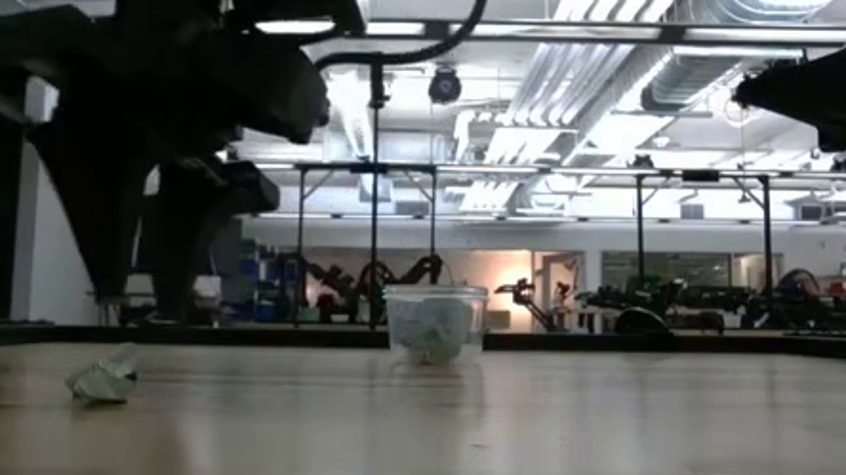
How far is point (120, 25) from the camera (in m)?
0.309
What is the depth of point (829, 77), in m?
0.391
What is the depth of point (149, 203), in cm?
34.9
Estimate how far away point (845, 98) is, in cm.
38.3
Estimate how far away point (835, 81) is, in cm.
39.0
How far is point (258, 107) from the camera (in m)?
0.303
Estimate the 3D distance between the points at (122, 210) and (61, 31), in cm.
7.5
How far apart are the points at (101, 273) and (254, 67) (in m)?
0.115
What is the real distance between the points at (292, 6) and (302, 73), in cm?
5.8
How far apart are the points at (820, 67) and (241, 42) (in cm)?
35.3
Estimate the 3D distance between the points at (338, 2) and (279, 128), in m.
0.074
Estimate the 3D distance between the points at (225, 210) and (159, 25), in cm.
9.8
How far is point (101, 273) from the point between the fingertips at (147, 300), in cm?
3.1
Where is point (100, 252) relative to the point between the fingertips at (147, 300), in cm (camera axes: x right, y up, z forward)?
-1.0, 2.3, -2.6
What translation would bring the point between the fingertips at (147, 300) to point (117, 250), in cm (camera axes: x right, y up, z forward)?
-0.2, 2.3, -2.8
